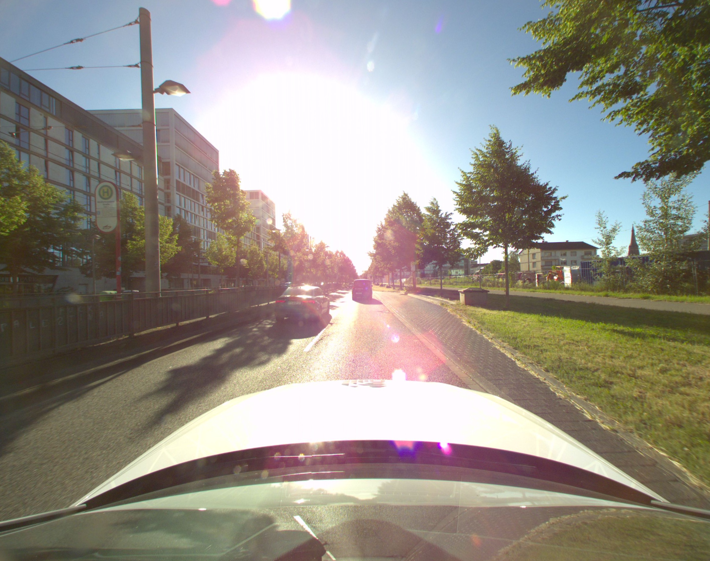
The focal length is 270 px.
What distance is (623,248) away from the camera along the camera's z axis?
18.9 metres

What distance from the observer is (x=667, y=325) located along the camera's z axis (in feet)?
24.3

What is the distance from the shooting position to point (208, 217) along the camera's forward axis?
34.8 ft

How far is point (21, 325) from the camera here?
3.93 meters

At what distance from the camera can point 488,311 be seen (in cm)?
1059

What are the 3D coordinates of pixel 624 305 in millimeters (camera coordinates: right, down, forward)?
(11943, 1197, 11996)

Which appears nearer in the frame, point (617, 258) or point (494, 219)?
point (494, 219)

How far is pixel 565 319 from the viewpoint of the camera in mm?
8715

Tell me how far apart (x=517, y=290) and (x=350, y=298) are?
16.9 metres

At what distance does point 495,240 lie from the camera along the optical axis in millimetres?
10802

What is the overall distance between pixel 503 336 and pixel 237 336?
23.3ft

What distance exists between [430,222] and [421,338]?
51.8 ft

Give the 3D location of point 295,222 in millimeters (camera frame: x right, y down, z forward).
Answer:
(-5234, -4528, 21526)

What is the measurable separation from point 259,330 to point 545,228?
1098 centimetres

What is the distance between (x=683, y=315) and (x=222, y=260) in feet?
116

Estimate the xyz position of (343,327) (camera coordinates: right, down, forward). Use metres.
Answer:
(-0.57, 1.63, 8.97)

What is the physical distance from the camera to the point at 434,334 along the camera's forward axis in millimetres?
7406

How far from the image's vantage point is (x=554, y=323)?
7903 mm

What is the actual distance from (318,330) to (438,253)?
1519cm

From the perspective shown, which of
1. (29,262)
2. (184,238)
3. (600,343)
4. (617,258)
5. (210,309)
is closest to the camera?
(600,343)

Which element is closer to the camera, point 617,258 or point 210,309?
point 210,309

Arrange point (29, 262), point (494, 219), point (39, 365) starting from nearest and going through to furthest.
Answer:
point (39, 365), point (494, 219), point (29, 262)

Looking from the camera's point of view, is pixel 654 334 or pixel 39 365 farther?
pixel 654 334
